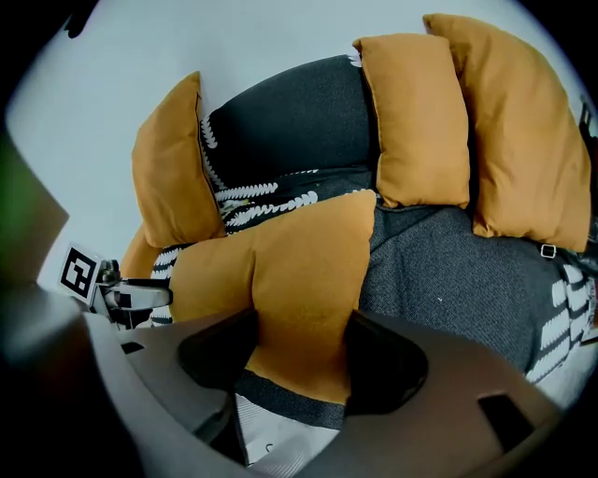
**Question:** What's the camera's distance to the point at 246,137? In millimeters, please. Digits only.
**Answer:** 335

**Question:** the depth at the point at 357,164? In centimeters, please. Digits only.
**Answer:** 32.9

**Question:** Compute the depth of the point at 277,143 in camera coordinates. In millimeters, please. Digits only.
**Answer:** 334

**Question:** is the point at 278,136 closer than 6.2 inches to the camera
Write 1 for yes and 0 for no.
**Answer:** 0

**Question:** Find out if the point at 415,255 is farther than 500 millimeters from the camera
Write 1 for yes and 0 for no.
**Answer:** 0

